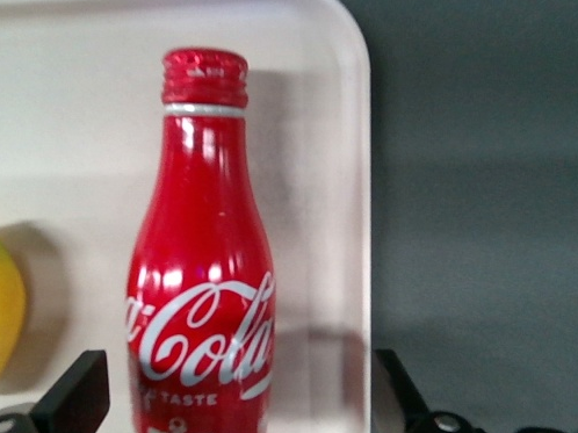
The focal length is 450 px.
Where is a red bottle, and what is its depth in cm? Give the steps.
Location: (202, 286)
Edges: (131, 265), (272, 265)
Apparent size = 272 - 131 = 141 px
Real size: about 4.5 cm
Distance from the camera = focal length * real size / apparent size = 450 * 4.5 / 141 = 14.4 cm
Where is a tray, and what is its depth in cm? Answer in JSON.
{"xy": [23, 110], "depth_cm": 18.5}
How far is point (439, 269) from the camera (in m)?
0.182
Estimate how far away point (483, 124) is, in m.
0.174
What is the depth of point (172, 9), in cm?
17.5
